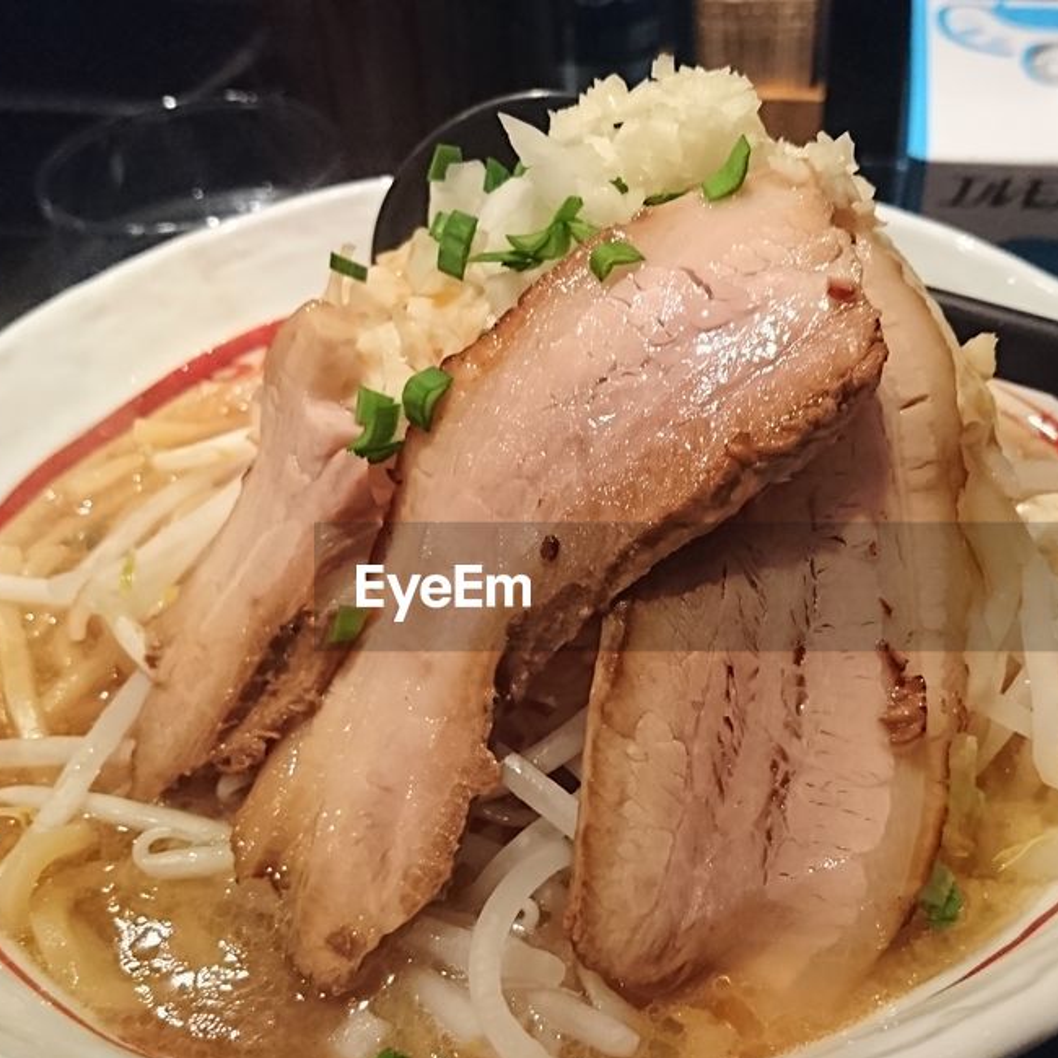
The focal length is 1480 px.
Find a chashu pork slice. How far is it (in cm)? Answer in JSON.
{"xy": [560, 516], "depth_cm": 18.4}
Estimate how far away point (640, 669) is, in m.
0.18
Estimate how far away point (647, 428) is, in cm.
18.2
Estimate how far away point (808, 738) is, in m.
0.19
